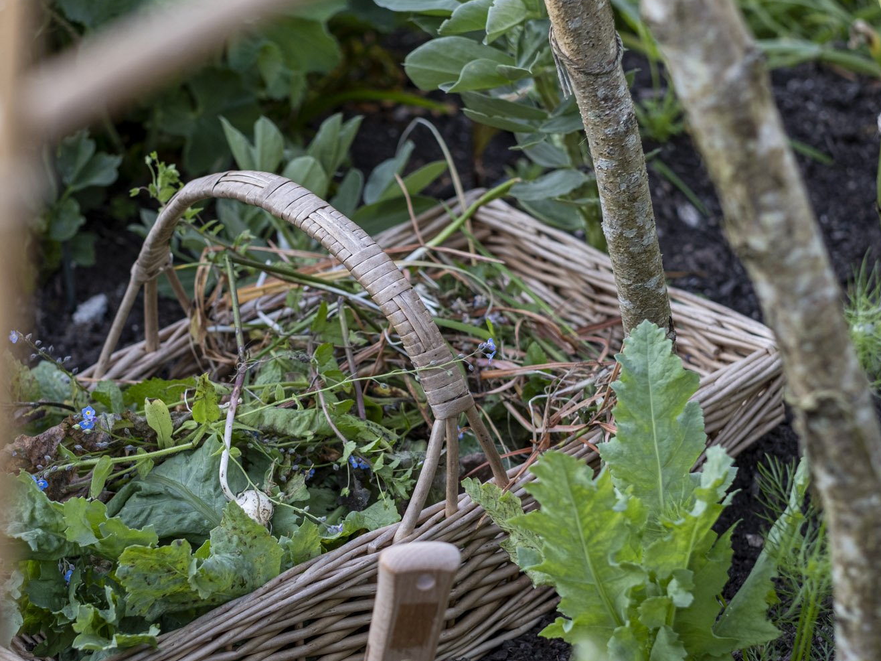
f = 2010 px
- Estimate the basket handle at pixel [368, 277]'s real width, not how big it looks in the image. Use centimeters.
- Maybe 26.5 centimeters.
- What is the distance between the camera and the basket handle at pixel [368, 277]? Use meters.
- 1.231 meters or so.
